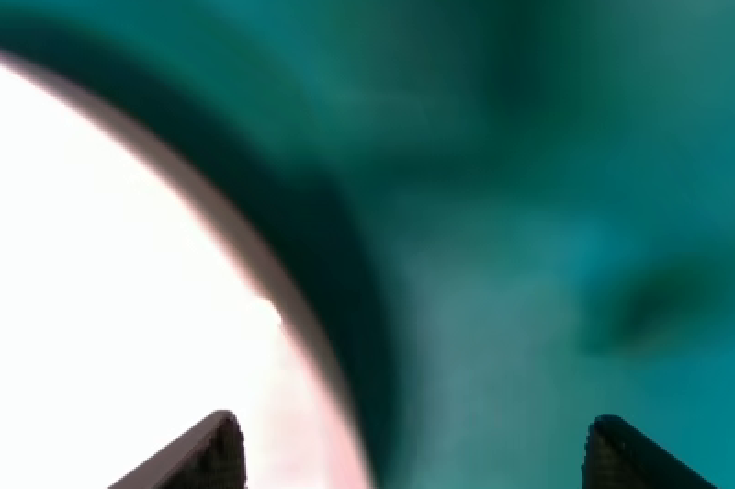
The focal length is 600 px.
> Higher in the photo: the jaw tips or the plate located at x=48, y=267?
the plate located at x=48, y=267
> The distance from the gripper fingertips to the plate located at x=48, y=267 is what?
roughly 77 millimetres
